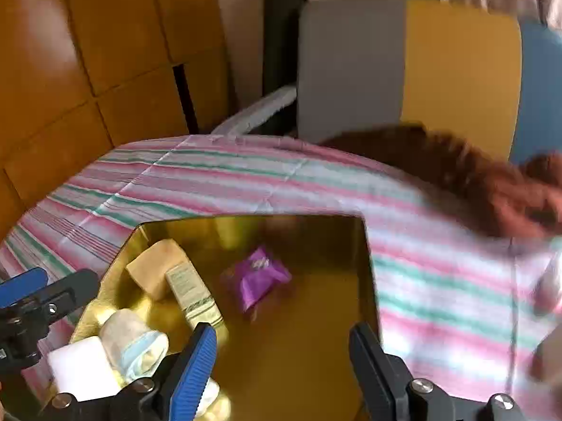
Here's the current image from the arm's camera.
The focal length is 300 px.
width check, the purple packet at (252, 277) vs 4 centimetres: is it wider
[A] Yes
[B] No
[A]
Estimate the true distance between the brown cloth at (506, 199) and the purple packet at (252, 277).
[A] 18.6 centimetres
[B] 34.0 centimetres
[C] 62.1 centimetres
[B]
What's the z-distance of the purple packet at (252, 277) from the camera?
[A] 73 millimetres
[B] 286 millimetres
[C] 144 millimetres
[B]
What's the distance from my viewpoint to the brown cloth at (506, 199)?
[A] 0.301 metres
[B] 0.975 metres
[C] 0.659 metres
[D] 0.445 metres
[A]
